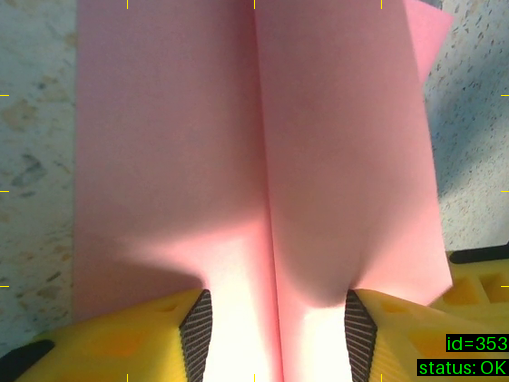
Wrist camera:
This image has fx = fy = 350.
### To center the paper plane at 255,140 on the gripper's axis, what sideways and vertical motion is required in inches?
0.2 inches to the left, 1.7 inches up

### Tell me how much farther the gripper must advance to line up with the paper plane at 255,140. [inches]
~0.3 inches

